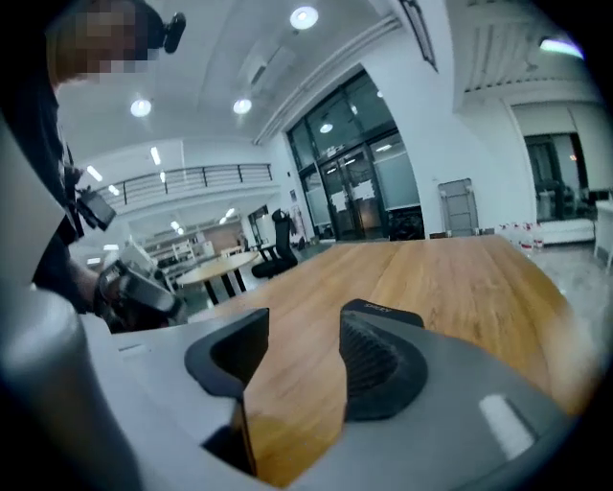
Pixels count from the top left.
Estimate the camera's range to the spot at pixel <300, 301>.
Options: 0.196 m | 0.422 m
0.422 m
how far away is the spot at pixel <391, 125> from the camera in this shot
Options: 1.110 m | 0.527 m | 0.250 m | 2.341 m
2.341 m
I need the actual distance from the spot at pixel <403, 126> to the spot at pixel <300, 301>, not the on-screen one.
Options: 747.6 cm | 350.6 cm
350.6 cm
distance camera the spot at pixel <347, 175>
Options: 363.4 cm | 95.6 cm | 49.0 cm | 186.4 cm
363.4 cm
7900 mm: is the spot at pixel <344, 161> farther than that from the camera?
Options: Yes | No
No
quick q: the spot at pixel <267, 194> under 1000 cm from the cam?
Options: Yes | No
Yes
